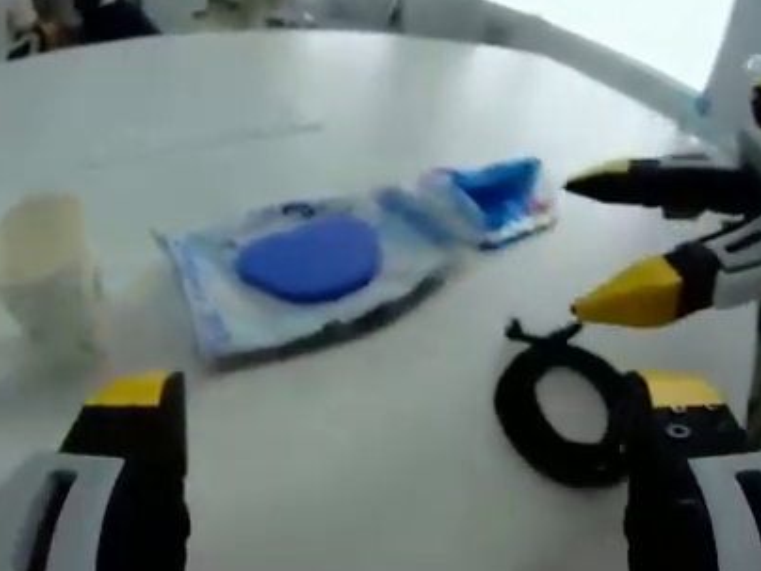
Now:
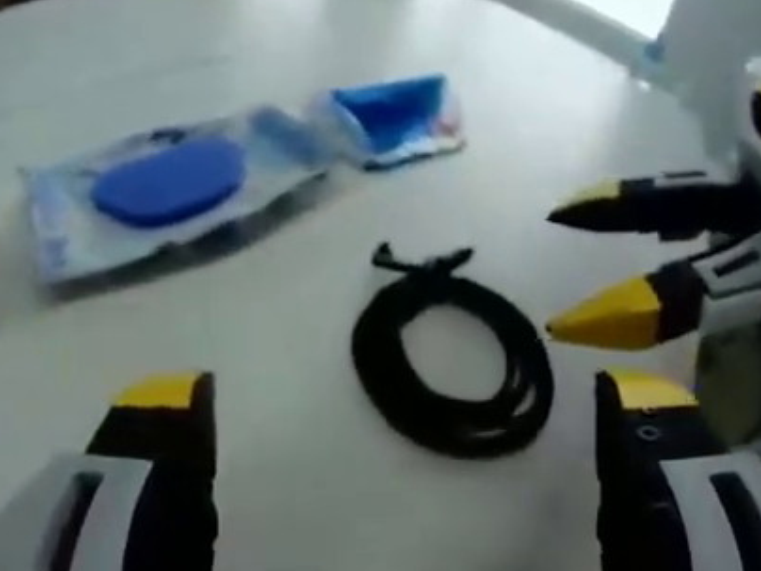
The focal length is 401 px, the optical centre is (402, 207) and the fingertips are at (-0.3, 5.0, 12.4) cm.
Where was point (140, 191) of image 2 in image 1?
[290, 267]
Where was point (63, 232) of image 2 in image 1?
[214, 304]
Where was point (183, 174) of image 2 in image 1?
[328, 252]
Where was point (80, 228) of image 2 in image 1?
[231, 301]
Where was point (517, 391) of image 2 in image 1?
[619, 436]
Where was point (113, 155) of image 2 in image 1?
[251, 227]
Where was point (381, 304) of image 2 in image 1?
[515, 370]
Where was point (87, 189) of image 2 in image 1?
[232, 261]
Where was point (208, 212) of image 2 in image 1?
[360, 290]
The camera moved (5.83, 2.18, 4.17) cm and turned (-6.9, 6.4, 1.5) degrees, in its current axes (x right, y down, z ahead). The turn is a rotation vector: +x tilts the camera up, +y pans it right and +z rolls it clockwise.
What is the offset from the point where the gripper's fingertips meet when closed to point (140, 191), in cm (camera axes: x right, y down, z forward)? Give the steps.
In image 1: (290, 267)
Lens distortion: too large to triangulate
Estimated depth ≈ 20.9 cm
Right of the camera ≈ -16.2 cm
Down from the camera ≈ -1.0 cm
Offset = (right, down, depth) - fingertips = (-16.2, -1.0, 20.9) - (-0.3, 5.0, 12.4) = (-15.9, -6.0, 8.5) cm
Would the fingertips close on that exact spot? no
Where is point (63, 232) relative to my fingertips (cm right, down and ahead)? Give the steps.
In image 1: (214, 304)
Lens distortion: too large to triangulate
Estimated depth ≈ 16.6 cm
Right of the camera ≈ -19.3 cm
Down from the camera ≈ 1.4 cm
Offset = (right, down, depth) - fingertips = (-19.3, 1.4, 16.6) - (-0.3, 5.0, 12.4) = (-19.0, -3.6, 4.2) cm
Would the fingertips close on that exact spot? no
